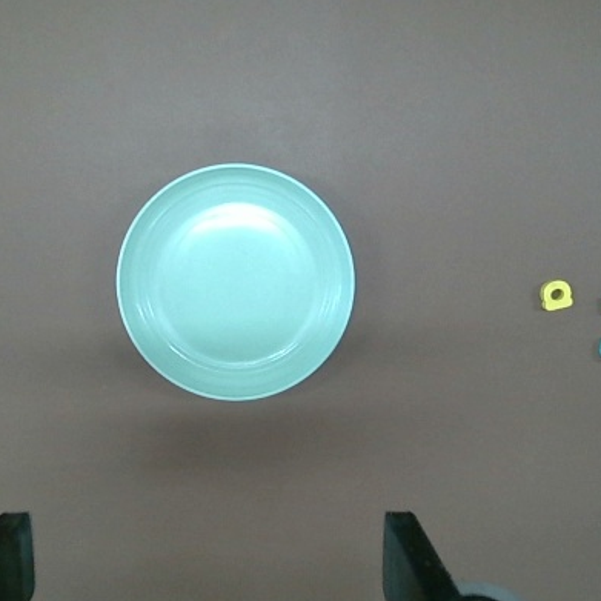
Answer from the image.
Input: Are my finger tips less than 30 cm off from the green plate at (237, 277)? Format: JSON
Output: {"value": false}
